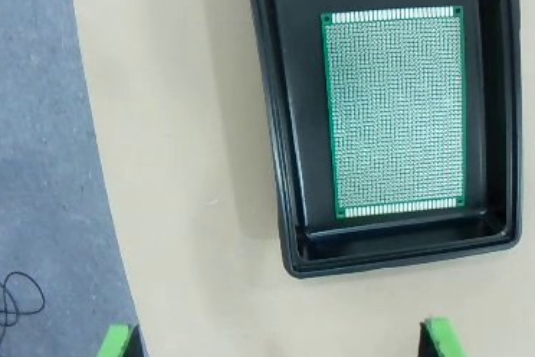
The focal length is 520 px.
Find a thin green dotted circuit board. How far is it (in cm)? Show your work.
Position in the image: (393, 59)
Edges: (391, 10), (406, 212)
Span in the image = sqrt((406 - 391)**2 + (212 - 10)**2) = 203 px
True span ~ 11.9 cm
Depth = focal length * true span / span in the image = 520 * 11.9 / 203 = 30.5 cm
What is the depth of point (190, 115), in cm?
29.3
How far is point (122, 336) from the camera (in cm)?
14.3
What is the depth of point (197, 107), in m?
0.29
